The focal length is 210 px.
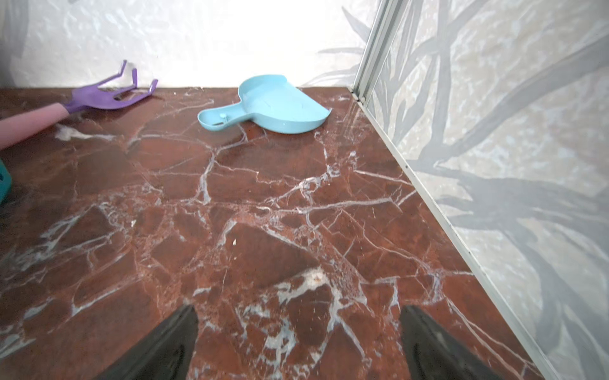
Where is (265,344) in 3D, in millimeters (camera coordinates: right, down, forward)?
(-26, 116, 173)

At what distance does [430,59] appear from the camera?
12.71 inches

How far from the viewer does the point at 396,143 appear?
410 mm

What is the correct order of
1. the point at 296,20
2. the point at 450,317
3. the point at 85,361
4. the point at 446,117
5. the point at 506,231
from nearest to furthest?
the point at 85,361, the point at 450,317, the point at 506,231, the point at 446,117, the point at 296,20

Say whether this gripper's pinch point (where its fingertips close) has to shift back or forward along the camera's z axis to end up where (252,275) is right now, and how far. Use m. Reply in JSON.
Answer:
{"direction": "forward", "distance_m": 0.107}

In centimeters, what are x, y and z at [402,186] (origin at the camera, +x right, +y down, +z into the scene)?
(14.5, -0.5, 29.8)

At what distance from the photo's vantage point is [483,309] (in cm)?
21.4

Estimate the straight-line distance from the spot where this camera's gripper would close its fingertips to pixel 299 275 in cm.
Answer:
11.6

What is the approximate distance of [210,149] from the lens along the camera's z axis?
28.8 cm

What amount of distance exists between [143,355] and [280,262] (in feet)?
0.498

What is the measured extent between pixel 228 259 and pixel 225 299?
0.109 ft

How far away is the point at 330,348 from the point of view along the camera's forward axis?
17.7cm

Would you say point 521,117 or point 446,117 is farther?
point 446,117

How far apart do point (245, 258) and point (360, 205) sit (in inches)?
5.91

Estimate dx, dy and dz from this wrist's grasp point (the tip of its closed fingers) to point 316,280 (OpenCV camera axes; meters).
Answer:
(0.016, 0.031, 0.112)

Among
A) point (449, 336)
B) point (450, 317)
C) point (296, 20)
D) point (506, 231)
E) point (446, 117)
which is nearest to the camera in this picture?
point (449, 336)

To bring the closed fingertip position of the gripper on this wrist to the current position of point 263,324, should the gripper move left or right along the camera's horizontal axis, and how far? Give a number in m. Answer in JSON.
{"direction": "left", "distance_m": 0.030}

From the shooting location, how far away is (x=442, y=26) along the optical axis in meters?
0.300

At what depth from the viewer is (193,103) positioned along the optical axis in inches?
13.50

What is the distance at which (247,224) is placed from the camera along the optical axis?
23.1cm

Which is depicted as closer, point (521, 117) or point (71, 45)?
point (521, 117)

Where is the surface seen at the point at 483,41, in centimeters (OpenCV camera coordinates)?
(22.2, -16.7, 25.5)

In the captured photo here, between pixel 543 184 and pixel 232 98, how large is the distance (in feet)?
1.369

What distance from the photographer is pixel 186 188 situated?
0.248m

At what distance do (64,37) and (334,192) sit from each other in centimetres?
45.1

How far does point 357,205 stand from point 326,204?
0.041 metres

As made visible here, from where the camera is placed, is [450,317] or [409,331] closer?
[409,331]
